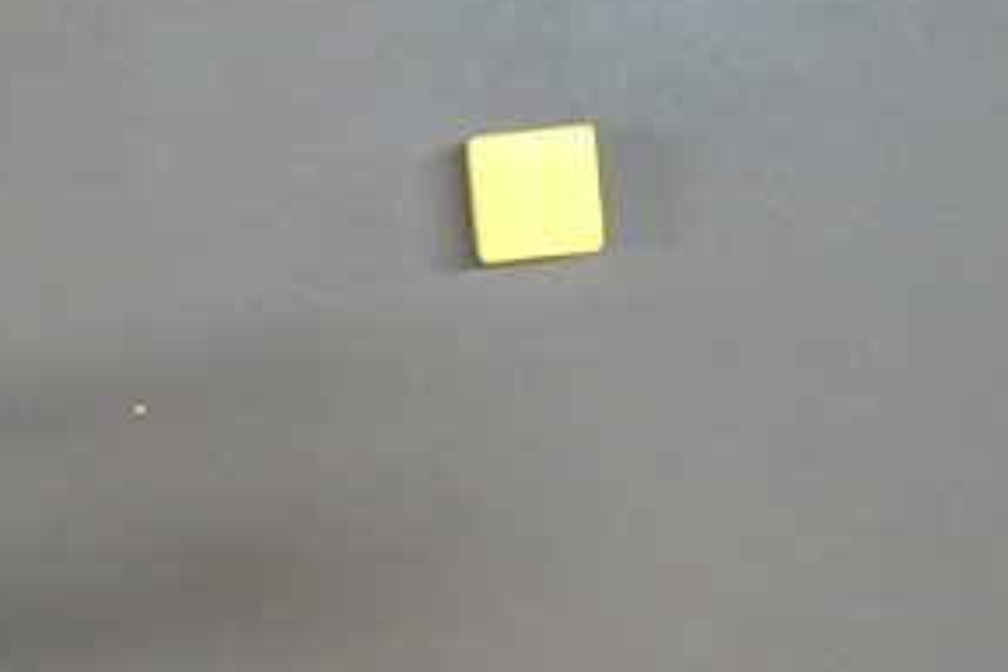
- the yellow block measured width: 54 millimetres
